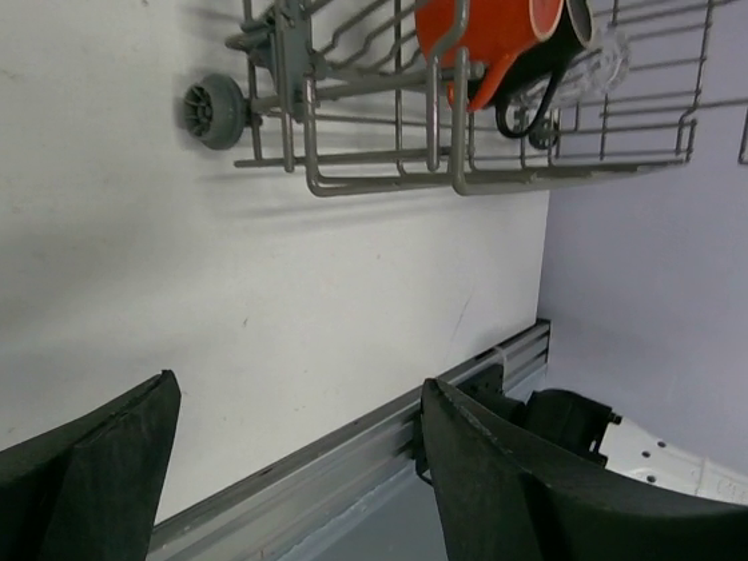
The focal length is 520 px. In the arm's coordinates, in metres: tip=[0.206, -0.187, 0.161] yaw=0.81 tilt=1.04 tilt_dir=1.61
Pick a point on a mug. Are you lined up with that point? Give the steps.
Mug: pixel (505, 27)
Where the gripper would land if lowered vertically: (60, 314)
Gap right in the image: about 0.160 m
Gap up in the image: about 0.136 m
Image right, in the arm's axes = (cos(yaw), sin(yaw)) = (cos(0.81), sin(0.81)) = (0.689, 0.724)
Image up, in the arm's axes = (-sin(yaw), cos(yaw)) = (-0.724, 0.689)
Move = gap right * image right + gap up * image up = 0.160 * (0.689, 0.724) + 0.136 * (-0.724, 0.689) = (0.012, 0.210) m
Goal = tip + move = (0.206, -0.187) + (0.012, 0.210) = (0.218, 0.023) m
Distance to move = sqrt(0.012^2 + 0.210^2) = 0.210 m
Lined up (within 0.02 m)? 0.210 >= 0.02, so no
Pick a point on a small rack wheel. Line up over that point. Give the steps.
Small rack wheel: pixel (215, 106)
Where the gripper would land if lowered vertically: (60, 314)
Gap right in the image: about 0.065 m
Gap up in the image: about 0.097 m
Image right, in the arm's axes = (cos(yaw), sin(yaw)) = (cos(0.81), sin(0.81)) = (0.689, 0.724)
Image up, in the arm's axes = (-sin(yaw), cos(yaw)) = (-0.724, 0.689)
Move = gap right * image right + gap up * image up = 0.065 * (0.689, 0.724) + 0.097 * (-0.724, 0.689) = (-0.025, 0.114) m
Goal = tip + move = (0.206, -0.187) + (-0.025, 0.114) = (0.181, -0.073) m
Distance to move = sqrt((-0.025)^2 + 0.114^2) = 0.117 m
Already lined up (within 0.02 m)? 0.117 >= 0.02, so no
